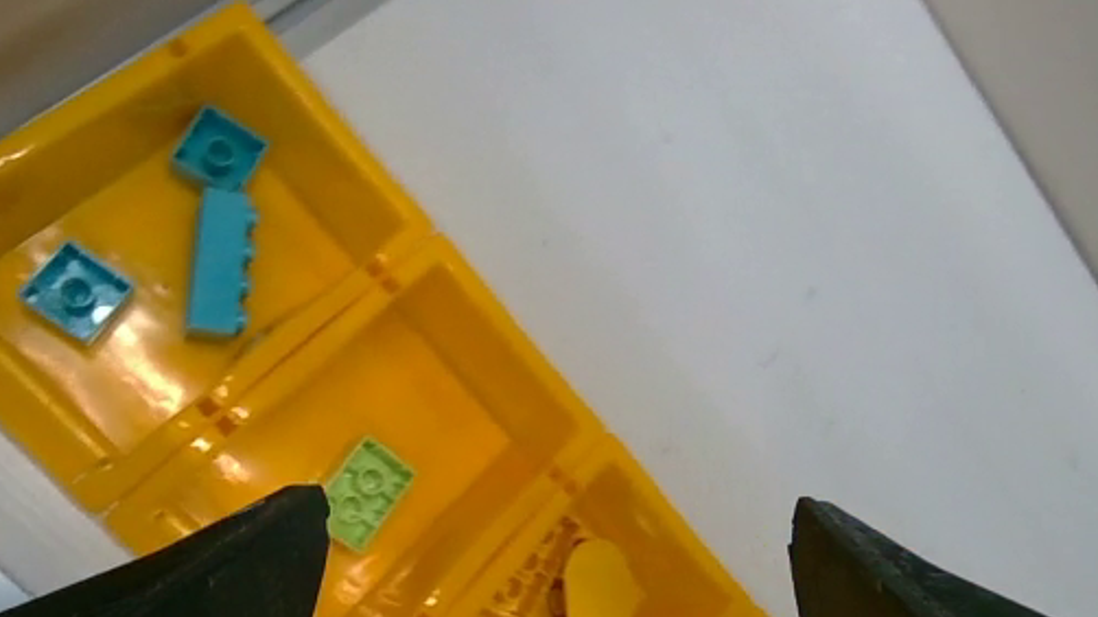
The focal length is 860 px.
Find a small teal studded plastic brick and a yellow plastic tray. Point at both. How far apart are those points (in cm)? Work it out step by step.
Small teal studded plastic brick: at (75, 292), depth ≈ 36.3 cm
Yellow plastic tray: at (103, 408), depth ≈ 37.0 cm
Gap in the image plane ≈ 5.0 cm
Depth gap = 37.0 - 36.3 = 0.7 cm
Straight-line distance = sqrt(gap in the image plane^2 + depth gap^2) = sqrt(5.0^2 + 0.7^2) = 5.0 cm
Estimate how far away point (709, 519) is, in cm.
52.1
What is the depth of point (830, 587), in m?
0.12
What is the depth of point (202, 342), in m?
0.39
